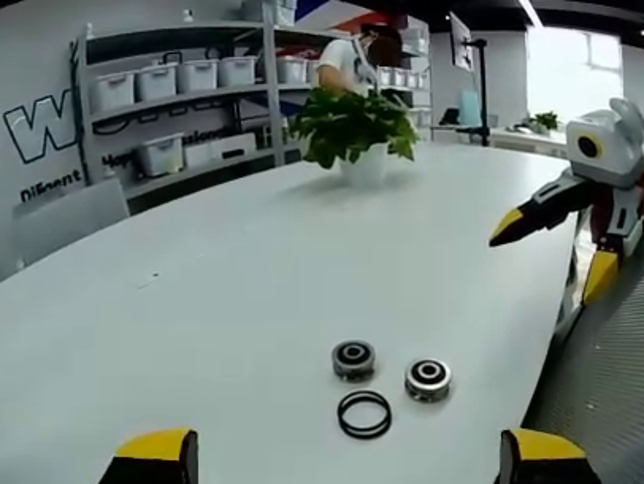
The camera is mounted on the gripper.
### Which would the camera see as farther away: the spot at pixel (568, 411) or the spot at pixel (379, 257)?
the spot at pixel (379, 257)

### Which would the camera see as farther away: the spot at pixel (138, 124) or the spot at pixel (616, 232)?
the spot at pixel (138, 124)

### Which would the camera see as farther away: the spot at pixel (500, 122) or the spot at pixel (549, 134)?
the spot at pixel (500, 122)

